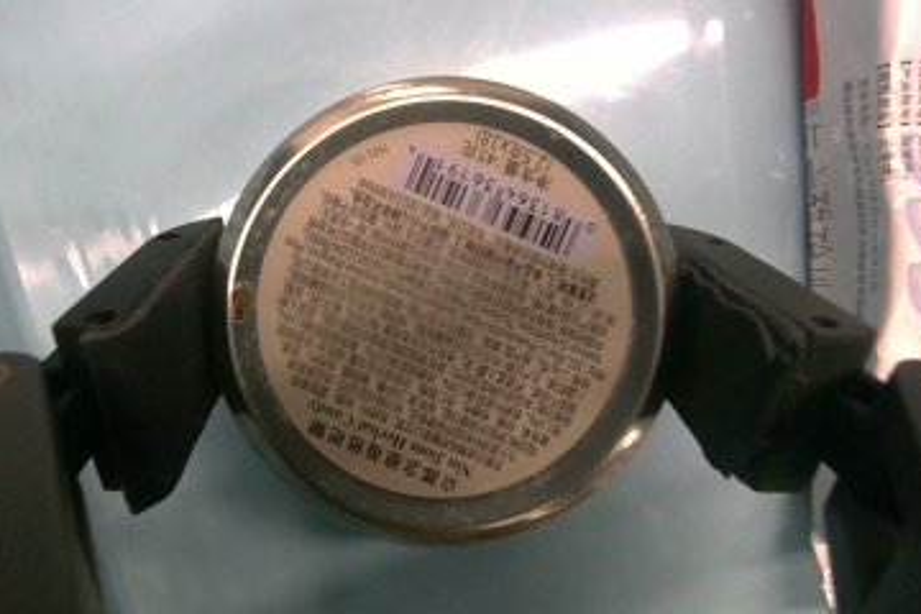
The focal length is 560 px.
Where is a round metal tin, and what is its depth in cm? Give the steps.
Position in the image: (446, 259)
Edge pixels: (445, 78), (445, 541)
Size in the image = 541 - 78 = 463 px
Physical size ≈ 5.9 cm
Distance = focal length × physical size / size in the image = 560 × 5.9 / 463 = 7.1 cm
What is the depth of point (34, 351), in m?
0.101
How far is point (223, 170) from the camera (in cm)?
10.3
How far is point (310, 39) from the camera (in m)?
0.102
